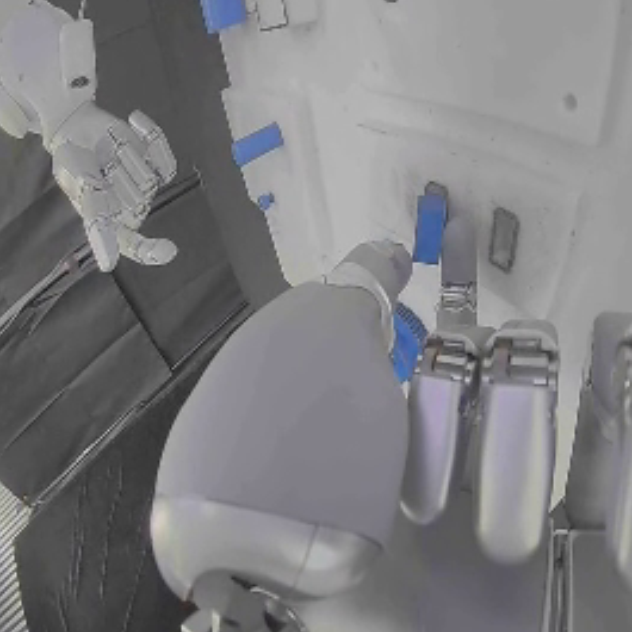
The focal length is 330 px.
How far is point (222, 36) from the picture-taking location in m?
0.28

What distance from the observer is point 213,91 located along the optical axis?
0.38 meters

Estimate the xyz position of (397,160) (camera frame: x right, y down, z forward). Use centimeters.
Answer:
(3.9, -6.3, 15.1)

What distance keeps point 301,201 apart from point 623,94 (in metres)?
0.23

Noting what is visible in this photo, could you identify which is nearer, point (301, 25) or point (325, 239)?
point (301, 25)

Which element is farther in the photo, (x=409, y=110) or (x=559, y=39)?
(x=409, y=110)

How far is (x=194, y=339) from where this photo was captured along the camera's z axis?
129.5 cm

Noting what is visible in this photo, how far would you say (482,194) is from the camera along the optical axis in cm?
11.7

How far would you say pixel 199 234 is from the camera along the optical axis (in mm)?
1164

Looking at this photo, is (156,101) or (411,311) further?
(156,101)

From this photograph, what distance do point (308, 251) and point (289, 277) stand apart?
0.317ft

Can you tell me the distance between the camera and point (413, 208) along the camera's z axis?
0.16 metres

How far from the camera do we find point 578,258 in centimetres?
9.7

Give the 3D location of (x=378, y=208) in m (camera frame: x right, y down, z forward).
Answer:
(0.036, -0.051, 0.184)

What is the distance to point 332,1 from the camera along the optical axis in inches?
5.63

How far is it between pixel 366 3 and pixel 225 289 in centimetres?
125.1

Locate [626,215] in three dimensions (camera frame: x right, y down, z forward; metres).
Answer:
(0.104, -0.027, 0.073)

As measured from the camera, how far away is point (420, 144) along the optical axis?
133 mm

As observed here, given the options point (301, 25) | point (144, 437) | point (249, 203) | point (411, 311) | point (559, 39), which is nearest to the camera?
point (559, 39)

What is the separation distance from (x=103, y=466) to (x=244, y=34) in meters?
1.19

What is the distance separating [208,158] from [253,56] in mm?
331

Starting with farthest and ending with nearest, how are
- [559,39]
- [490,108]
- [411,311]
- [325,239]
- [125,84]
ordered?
[125,84]
[325,239]
[411,311]
[490,108]
[559,39]

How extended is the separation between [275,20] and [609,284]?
0.20 metres
